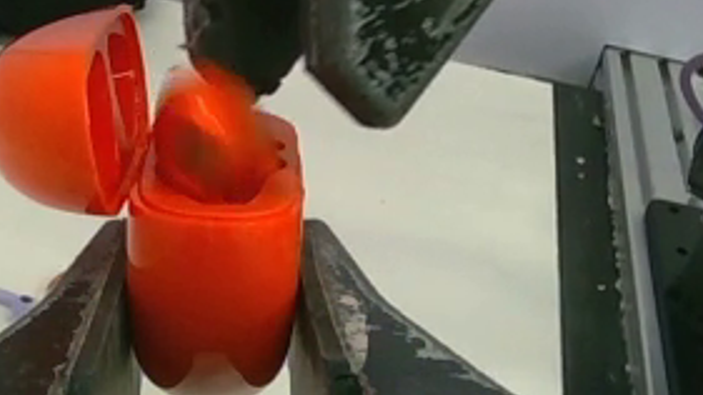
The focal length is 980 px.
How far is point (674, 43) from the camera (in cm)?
77.1
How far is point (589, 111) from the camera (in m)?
0.717
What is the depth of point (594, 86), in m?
0.785
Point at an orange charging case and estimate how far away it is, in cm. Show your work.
Location: (206, 178)
Endpoints: (56, 24), (286, 345)
Span in pixels = sqrt((286 - 56)^2 + (345 - 24)^2) = 395 px
Actual span: about 4.6 cm
Depth = focal length * actual span / span in pixels = 980 * 4.6 / 395 = 11.4 cm
